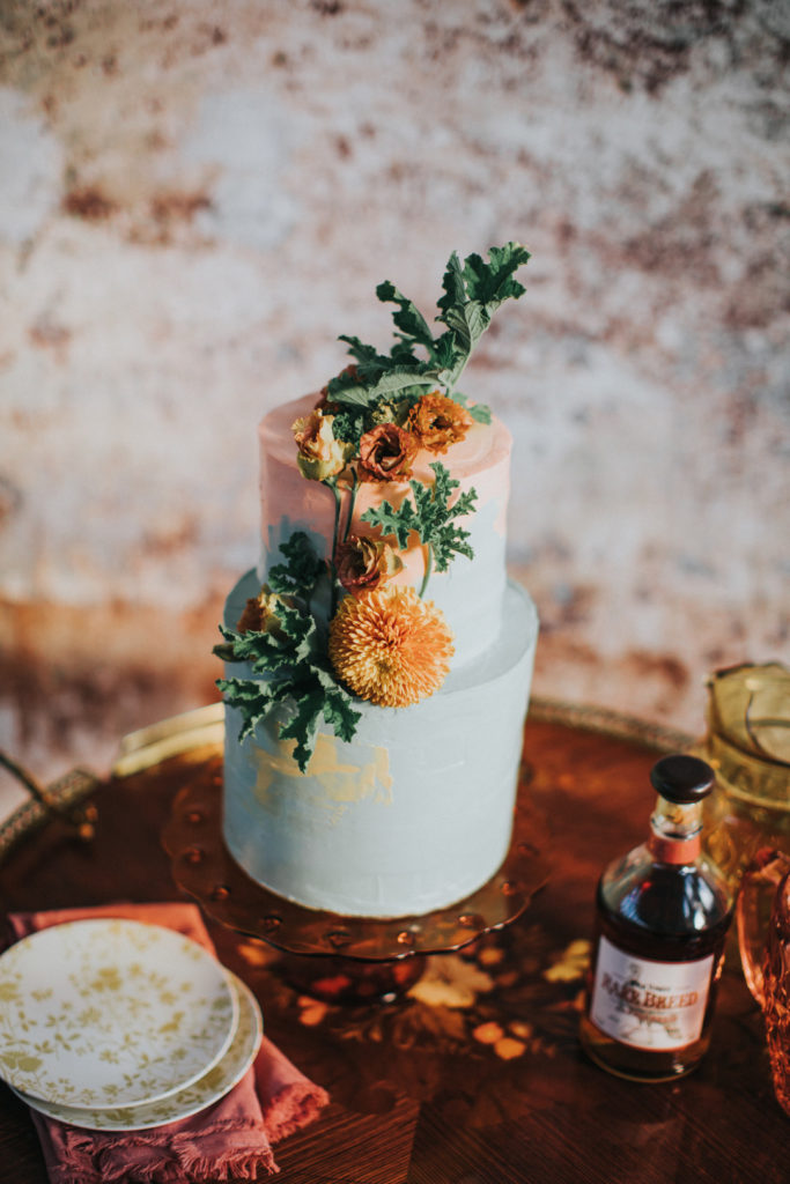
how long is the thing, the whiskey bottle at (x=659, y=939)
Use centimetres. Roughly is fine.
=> 21 cm.
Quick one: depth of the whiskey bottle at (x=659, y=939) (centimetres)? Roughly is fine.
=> 108 cm.
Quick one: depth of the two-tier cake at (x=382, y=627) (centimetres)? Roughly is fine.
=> 105 cm.
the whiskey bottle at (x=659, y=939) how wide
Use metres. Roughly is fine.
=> 0.08 m.
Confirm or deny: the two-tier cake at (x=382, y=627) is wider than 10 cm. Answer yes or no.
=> Yes.
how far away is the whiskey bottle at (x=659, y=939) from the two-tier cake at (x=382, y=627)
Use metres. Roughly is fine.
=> 0.27 m.
